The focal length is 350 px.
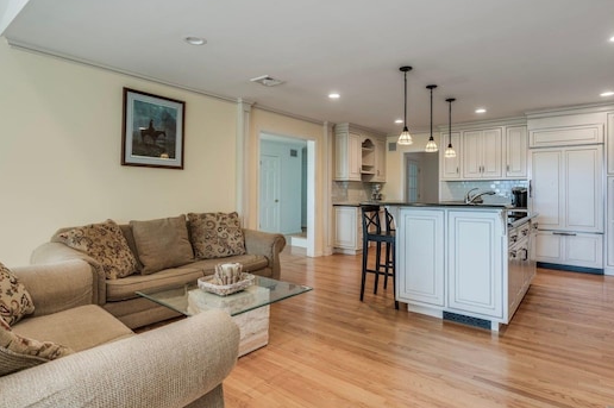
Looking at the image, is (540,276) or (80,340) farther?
(540,276)

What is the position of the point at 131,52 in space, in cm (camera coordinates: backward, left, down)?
(-311, 156, -136)

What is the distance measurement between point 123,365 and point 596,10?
3.23 m

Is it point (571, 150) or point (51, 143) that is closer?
point (51, 143)

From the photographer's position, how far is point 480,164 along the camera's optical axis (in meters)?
5.91

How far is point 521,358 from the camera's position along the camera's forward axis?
8.10ft

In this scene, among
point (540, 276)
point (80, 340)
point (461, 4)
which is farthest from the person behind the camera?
point (540, 276)

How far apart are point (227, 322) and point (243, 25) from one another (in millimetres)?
2135

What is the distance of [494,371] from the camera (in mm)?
2304

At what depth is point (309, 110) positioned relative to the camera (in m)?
5.28

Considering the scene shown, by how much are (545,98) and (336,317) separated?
3898mm

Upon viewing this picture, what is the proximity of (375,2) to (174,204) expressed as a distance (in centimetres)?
304

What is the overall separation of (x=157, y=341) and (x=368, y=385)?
1474 millimetres

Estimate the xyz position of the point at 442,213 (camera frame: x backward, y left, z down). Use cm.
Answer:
(-319, -126, 8)

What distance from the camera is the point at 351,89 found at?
4.16 meters

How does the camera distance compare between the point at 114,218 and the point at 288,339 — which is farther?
the point at 114,218

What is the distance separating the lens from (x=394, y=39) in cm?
272

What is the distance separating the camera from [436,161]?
28.5 ft

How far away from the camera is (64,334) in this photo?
178cm

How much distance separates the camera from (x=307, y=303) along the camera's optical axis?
369cm

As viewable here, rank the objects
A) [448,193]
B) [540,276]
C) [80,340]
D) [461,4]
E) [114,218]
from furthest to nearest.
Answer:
[448,193], [540,276], [114,218], [461,4], [80,340]

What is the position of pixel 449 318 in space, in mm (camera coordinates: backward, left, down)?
(-3220, -1320, 1048)

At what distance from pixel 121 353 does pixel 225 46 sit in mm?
2584
